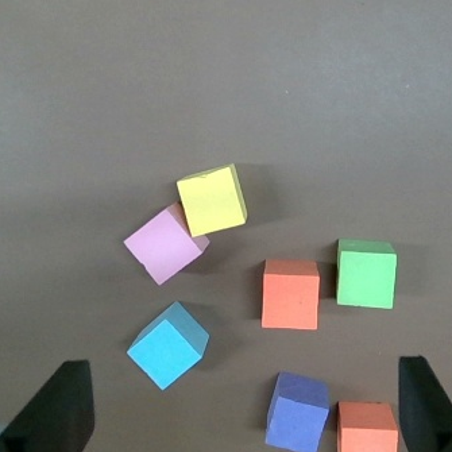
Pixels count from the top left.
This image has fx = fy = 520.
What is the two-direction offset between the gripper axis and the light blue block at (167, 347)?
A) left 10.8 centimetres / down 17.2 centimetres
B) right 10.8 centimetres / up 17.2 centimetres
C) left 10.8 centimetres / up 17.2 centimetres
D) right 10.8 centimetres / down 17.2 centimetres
A
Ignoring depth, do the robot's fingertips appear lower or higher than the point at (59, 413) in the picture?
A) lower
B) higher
B
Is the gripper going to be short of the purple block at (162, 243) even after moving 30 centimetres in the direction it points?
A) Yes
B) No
A
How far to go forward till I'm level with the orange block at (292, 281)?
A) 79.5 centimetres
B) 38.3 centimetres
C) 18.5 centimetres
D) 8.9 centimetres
B
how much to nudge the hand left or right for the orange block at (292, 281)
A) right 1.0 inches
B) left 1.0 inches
A
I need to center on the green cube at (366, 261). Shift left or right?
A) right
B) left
A
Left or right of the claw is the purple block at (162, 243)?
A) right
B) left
B
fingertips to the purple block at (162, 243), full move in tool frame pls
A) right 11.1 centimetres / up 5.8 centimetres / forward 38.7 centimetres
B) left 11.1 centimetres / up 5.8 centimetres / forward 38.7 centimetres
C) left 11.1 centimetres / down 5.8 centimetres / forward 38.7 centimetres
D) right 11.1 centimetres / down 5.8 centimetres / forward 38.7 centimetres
C
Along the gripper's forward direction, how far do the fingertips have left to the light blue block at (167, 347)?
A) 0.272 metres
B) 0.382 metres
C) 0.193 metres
B
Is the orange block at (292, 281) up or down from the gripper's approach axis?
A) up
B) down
B
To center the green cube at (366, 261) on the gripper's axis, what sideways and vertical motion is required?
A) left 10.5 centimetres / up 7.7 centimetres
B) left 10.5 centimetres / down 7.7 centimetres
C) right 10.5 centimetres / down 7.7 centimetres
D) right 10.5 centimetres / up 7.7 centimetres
C
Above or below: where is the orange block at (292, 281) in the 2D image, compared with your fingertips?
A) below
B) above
B
